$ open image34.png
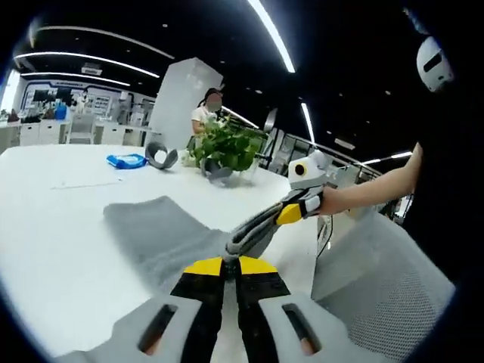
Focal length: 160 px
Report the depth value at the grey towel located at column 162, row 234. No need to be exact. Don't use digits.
one foot
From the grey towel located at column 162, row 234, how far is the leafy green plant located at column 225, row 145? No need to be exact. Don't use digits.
two feet
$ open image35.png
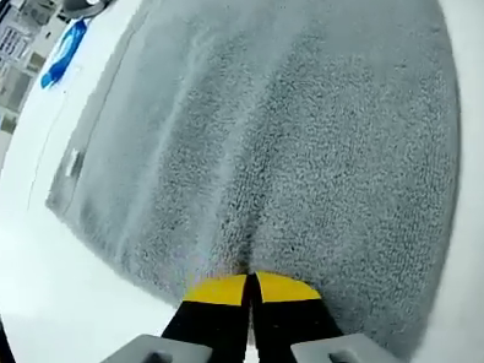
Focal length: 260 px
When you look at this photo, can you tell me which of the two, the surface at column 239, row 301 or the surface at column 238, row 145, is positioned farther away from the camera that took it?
the surface at column 238, row 145
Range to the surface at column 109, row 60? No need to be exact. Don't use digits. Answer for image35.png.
one foot
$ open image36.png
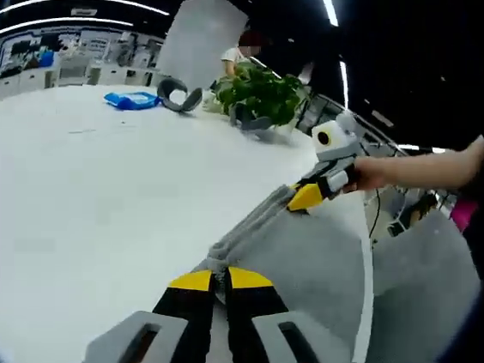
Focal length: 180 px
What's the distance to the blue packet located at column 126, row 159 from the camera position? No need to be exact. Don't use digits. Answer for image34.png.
two feet
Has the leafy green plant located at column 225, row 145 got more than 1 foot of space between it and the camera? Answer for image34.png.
yes
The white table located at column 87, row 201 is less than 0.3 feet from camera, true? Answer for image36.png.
no
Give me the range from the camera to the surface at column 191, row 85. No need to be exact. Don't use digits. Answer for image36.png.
nine feet
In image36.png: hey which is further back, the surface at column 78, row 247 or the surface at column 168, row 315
the surface at column 78, row 247
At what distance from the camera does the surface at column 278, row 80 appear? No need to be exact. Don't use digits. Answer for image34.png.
ten feet
